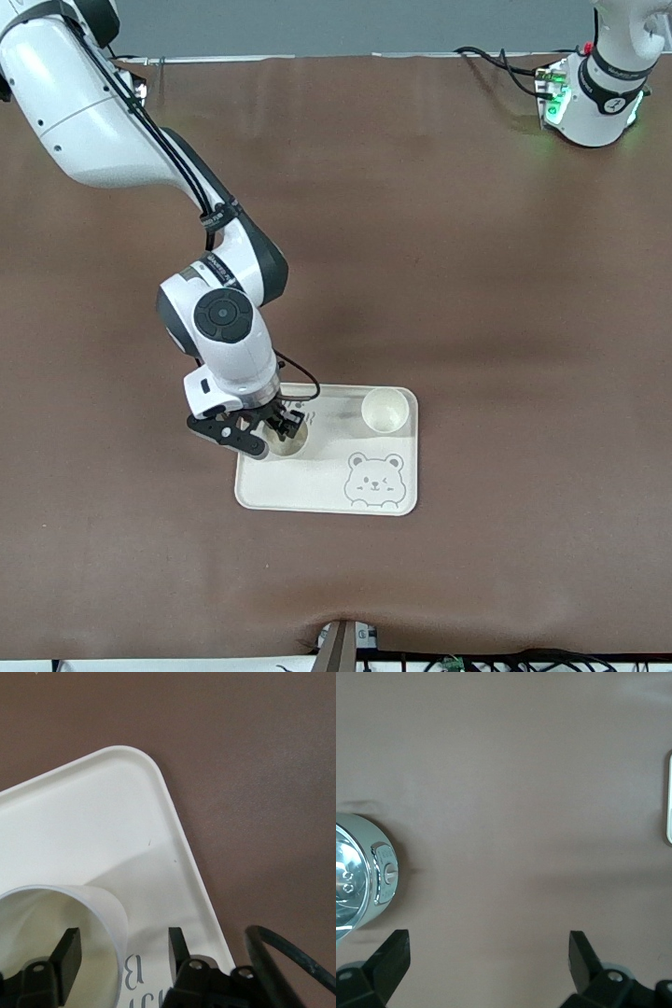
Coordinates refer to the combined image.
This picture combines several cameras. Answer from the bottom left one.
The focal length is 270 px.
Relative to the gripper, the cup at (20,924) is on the left.
